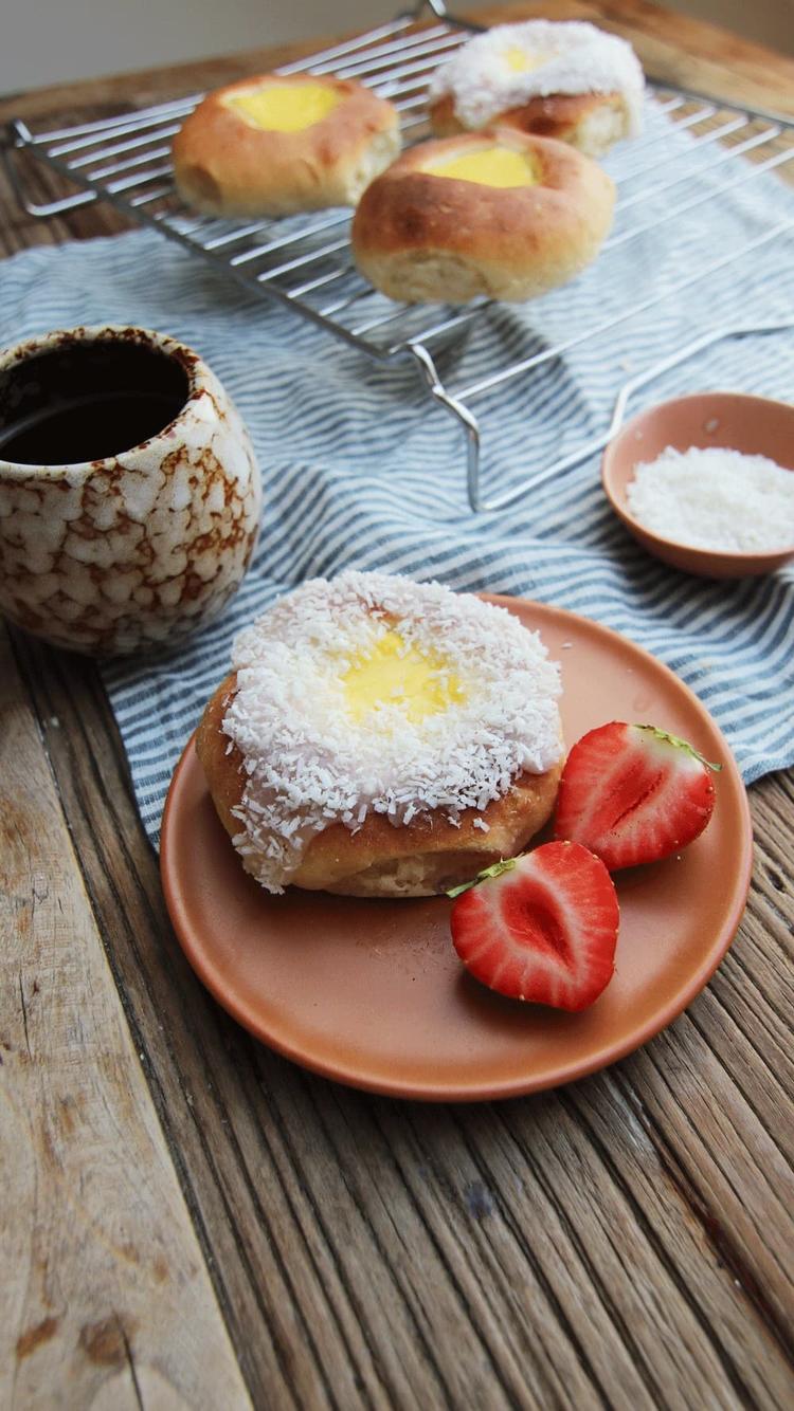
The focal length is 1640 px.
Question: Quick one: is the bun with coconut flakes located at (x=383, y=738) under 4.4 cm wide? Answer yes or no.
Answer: no

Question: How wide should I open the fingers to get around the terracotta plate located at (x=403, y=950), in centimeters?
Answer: 15.8

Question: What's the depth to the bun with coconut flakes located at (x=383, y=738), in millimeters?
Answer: 480

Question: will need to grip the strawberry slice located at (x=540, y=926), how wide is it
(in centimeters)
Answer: 4.4

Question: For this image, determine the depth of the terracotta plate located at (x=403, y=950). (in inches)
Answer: 18.7

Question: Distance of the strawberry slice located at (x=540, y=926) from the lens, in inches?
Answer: 17.8

